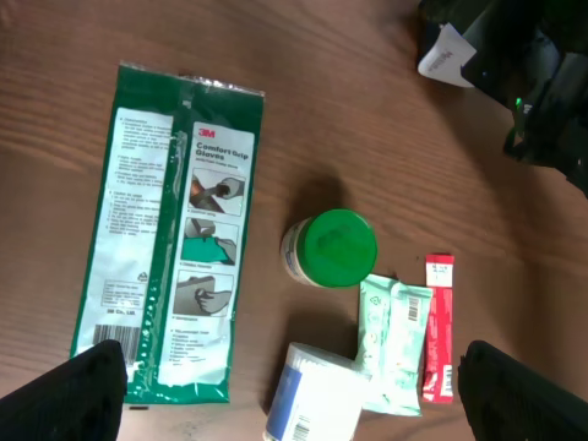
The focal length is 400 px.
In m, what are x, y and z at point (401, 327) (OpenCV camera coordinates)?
(0.109, 0.109, 0.404)

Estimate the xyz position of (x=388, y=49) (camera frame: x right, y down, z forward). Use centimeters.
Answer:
(11.1, -20.0, 46.6)

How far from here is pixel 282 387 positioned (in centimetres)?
34.2

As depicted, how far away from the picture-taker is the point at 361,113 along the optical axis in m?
0.446

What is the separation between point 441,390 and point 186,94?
400 millimetres

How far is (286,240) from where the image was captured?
39.2 centimetres

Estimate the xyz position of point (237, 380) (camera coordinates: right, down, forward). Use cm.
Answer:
(-5.4, 15.2, 37.7)

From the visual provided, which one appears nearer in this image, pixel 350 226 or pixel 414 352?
pixel 350 226

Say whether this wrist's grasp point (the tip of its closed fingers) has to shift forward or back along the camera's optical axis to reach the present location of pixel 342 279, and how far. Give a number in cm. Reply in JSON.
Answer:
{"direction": "forward", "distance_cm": 23.4}

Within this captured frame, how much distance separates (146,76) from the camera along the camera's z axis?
0.378 meters

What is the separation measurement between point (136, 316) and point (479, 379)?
0.316m

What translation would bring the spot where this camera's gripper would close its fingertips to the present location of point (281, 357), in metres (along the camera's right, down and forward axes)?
(-0.011, 0.100, 0.295)

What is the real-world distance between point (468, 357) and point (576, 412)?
1.24 inches

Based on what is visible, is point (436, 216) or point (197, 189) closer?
point (197, 189)

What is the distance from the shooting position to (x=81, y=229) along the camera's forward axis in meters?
0.355

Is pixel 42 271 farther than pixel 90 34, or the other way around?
pixel 90 34

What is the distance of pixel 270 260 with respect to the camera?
0.398 metres

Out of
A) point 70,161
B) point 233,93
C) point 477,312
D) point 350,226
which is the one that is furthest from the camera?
point 477,312

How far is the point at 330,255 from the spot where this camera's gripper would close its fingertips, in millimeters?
235

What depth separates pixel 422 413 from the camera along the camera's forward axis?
42.3 cm

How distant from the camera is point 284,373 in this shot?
34.8 cm

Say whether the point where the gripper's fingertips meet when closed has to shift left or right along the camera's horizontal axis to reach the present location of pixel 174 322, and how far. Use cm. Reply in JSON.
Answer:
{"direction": "left", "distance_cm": 10.4}

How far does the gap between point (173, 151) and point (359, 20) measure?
0.268m

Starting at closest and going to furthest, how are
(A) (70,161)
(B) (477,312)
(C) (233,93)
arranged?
(A) (70,161)
(C) (233,93)
(B) (477,312)

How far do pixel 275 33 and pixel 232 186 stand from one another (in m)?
0.180

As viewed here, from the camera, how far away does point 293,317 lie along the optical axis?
398mm

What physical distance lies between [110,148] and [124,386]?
1.026ft
